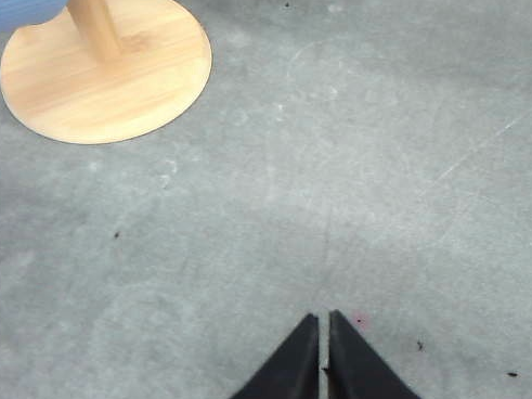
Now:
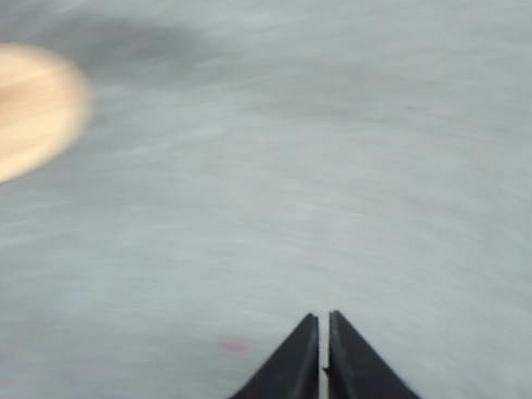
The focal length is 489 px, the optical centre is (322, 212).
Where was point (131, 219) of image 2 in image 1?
[255, 183]
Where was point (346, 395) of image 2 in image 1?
on the gripper
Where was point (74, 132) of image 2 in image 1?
[203, 84]
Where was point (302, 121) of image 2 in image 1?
[425, 87]
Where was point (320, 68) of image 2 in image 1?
[449, 22]
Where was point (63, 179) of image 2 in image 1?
[194, 135]
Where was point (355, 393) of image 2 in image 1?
on the gripper
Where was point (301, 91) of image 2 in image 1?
[427, 50]
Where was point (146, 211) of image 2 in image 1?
[269, 177]
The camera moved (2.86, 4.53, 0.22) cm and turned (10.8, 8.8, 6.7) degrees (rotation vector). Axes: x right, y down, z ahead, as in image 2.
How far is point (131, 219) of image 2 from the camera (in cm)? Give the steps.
Same point in image 1: (255, 183)
Lens distortion: small
With the camera's turn undone = (255, 183) rotated by (-10.8, -8.8, -6.7) degrees = (178, 289)
Shift in y = 289 - 219 = 70 px
Pixels from centre = 289 - 212 = 77 px
Depth = (focal length * move down - pixels from centre * move ahead) / shift = (489 * 4.53 - 77 * 0.22) / 70 = (2215.17 - 16.94) / 70 = 2198.23 / 70 = 31.4 cm
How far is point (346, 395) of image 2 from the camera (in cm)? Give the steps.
Same point in image 1: it moves with the camera, so can't triangulate
Estimated depth ≈ 8.8 cm
